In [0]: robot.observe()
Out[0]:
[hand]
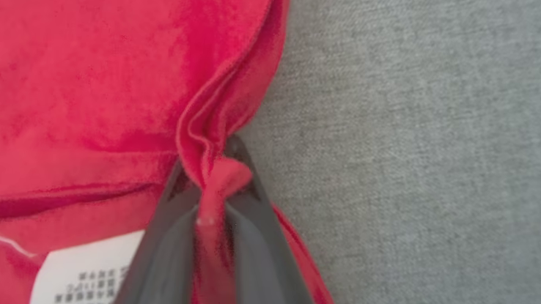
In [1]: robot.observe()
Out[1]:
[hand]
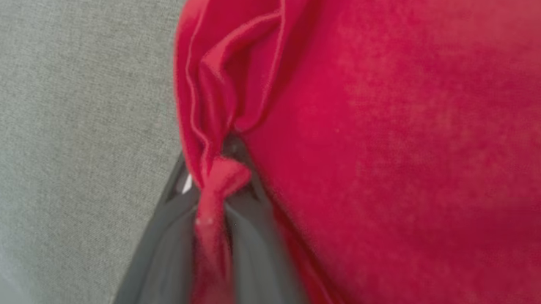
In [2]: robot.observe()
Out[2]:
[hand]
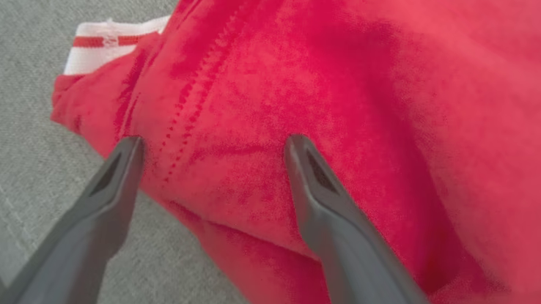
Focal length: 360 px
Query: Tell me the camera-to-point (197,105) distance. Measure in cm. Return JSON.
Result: {"answer_cm": 11.3}
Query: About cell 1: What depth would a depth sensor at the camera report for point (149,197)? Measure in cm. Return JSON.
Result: {"answer_cm": 15.7}
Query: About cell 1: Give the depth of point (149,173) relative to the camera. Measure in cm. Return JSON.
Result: {"answer_cm": 15.8}
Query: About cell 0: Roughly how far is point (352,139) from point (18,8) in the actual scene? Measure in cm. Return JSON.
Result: {"answer_cm": 10.5}
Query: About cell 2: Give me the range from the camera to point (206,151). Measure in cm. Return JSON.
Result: {"answer_cm": 11.2}
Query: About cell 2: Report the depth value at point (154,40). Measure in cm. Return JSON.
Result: {"answer_cm": 11.6}
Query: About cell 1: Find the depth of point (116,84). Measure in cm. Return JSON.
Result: {"answer_cm": 17.0}
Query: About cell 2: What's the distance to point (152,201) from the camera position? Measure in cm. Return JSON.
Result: {"answer_cm": 11.9}
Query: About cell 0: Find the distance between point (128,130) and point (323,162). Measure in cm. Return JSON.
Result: {"answer_cm": 5.5}
